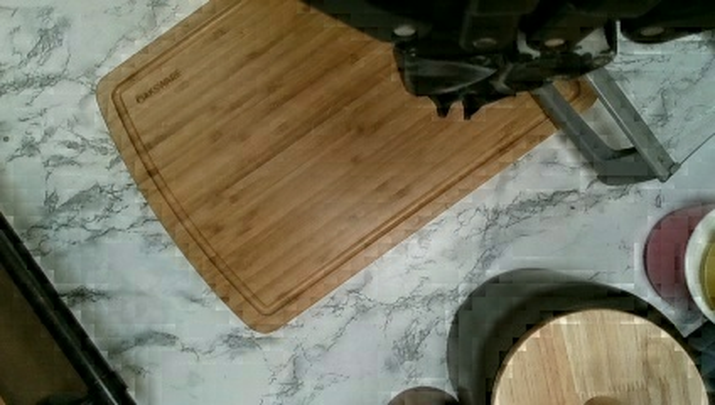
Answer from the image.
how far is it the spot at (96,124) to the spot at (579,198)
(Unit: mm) ~475 millimeters
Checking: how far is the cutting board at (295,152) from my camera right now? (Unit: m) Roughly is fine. ~0.50 meters
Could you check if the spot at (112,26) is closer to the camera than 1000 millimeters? yes
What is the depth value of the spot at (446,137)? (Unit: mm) ~492 millimeters
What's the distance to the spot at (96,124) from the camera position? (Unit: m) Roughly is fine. ~0.51 meters
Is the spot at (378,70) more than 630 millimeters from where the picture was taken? no
